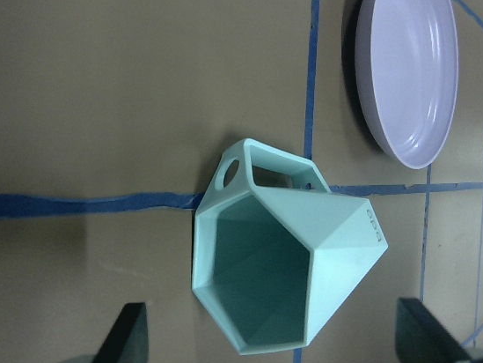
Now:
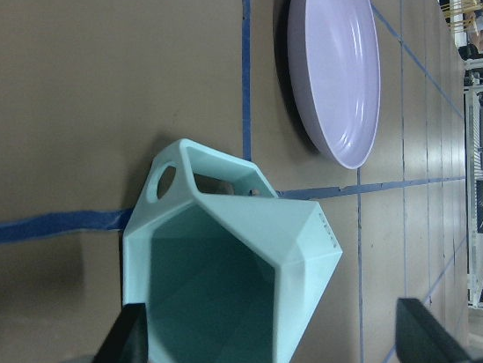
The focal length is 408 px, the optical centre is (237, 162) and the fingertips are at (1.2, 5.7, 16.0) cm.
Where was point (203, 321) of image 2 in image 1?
[258, 291]
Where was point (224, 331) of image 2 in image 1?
[273, 301]
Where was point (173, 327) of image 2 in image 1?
[232, 292]
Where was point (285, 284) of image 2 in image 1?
[318, 267]
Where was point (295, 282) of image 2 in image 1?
[329, 266]
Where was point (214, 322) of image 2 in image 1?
[268, 293]
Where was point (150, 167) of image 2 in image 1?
[220, 160]
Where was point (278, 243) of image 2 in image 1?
[318, 232]
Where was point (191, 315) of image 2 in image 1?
[248, 285]
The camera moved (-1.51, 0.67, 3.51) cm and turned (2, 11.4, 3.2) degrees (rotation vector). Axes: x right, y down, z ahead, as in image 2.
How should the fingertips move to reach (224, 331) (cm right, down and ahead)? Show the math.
Match in image 1: (273, 301)
Lens distortion: small
With the camera's turn undone = (273, 301) rotated by (-2, -11.4, -3.2) degrees = (200, 317)
Shift in x = 200 - 224 = -24 px
Pixels from centre = 200 - 237 = -37 px
Depth = (focal length * move right - pixels from centre * move ahead) / shift = (408 * (-1.51) - (-37) * 3.51) / (-24) = (-616.08 - (-129.87)) / (-24) = -486.21 / (-24) = 20.3 cm
Right of the camera = (x - centre x) * depth / focal length = (224 - 237) * 20.3 / 408 = -0.6 cm
Down from the camera = (y - centre y) * depth / focal length = (331 - 162) * 20.3 / 408 = 8.4 cm
From the fingertips = (right, down, depth) - fingertips = (-0.6, 8.4, 20.3) - (1.2, 5.7, 16.0) = (-1.8, 2.7, 4.3) cm
Between the fingers? no
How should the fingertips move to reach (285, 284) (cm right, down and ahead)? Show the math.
Match in image 1: (318, 267)
Lens distortion: small
With the camera's turn undone = (318, 267) rotated by (-2, -11.4, -3.2) degrees = (242, 278)
Shift in x = 242 - 285 = -43 px
Pixels from centre = 242 - 237 = 5 px
Depth = (focal length * move right - pixels from centre * move ahead) / shift = (408 * (-1.51) - 5 * 3.51) / (-43) = (-616.08 - 17.55) / (-43) = -633.63 / (-43) = 14.7 cm
Right of the camera = (x - centre x) * depth / focal length = (285 - 237) * 14.7 / 408 = 1.7 cm
Down from the camera = (y - centre y) * depth / focal length = (284 - 162) * 14.7 / 408 = 4.4 cm
From the fingertips = (right, down, depth) - fingertips = (1.7, 4.4, 14.7) - (1.2, 5.7, 16.0) = (0.5, -1.3, -1.3) cm
Between the fingers? maybe
